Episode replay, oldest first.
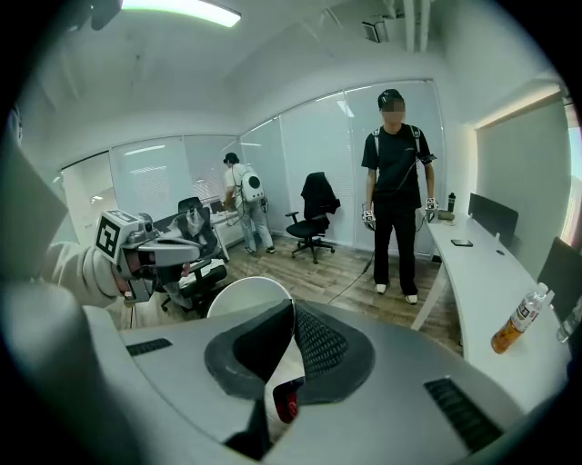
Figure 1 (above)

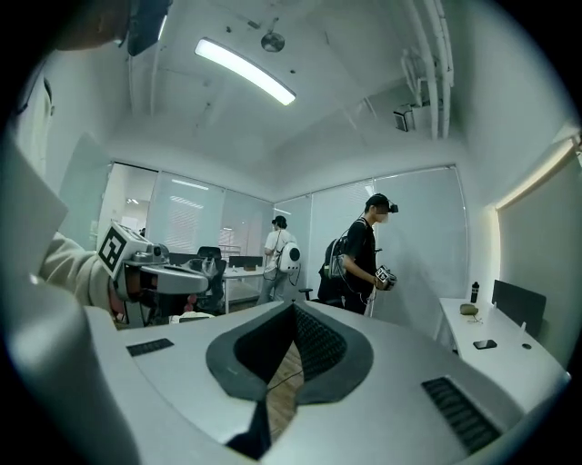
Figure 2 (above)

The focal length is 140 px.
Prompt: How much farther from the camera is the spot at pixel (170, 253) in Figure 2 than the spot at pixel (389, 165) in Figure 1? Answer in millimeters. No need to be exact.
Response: 914 millimeters

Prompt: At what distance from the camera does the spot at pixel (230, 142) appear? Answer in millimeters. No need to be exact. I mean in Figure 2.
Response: around 2464 millimeters

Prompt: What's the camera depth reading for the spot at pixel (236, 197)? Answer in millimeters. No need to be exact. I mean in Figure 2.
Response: around 2638 millimeters

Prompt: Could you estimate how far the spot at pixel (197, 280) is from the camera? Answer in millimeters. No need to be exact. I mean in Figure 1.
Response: around 970 millimeters

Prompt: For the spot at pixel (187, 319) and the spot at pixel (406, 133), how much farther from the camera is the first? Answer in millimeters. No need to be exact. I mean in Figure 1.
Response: around 465 millimeters

